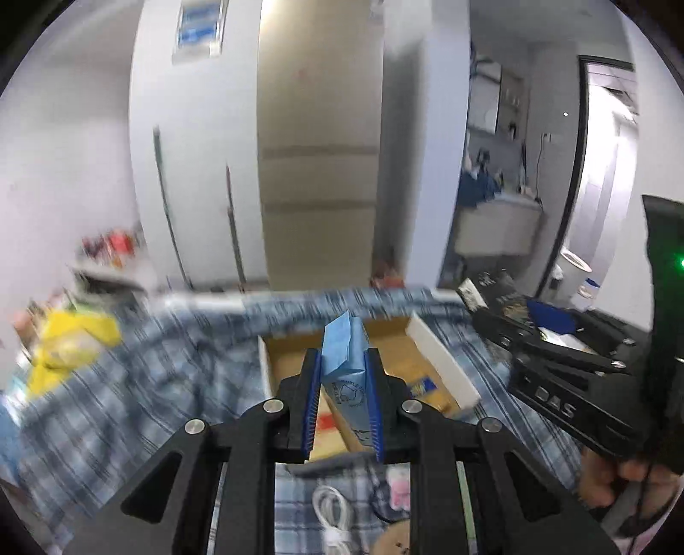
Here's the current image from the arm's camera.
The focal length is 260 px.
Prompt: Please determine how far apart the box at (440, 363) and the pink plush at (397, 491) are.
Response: 7.8 inches.

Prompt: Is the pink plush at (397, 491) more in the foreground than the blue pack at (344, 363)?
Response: No.

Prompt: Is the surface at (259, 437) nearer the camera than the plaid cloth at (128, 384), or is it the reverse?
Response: The surface at (259, 437).

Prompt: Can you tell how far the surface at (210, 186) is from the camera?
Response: 54.5 inches.

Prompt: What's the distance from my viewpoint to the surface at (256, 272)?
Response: 68.8 inches.

